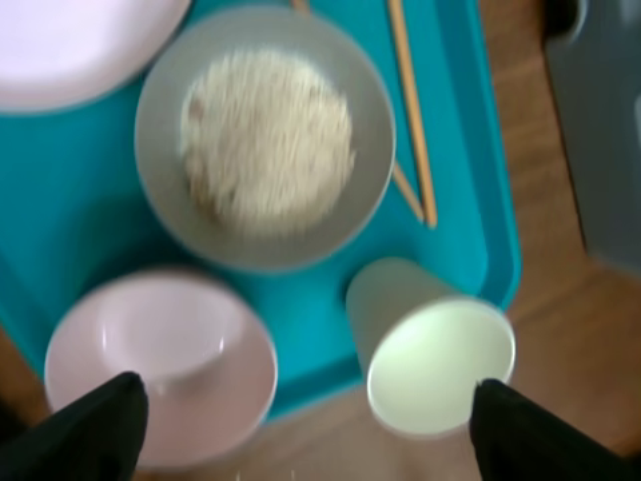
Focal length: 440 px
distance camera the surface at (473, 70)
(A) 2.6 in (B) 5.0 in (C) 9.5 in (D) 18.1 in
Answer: C
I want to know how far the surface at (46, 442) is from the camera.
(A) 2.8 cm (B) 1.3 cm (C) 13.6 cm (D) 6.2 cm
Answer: D
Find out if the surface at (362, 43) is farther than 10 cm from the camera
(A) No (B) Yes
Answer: B
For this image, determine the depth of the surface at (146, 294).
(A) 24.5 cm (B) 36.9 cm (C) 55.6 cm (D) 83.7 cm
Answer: A
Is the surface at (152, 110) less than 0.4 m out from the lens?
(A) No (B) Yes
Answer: B
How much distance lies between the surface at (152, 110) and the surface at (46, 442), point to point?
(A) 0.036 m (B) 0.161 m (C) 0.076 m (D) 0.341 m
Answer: B
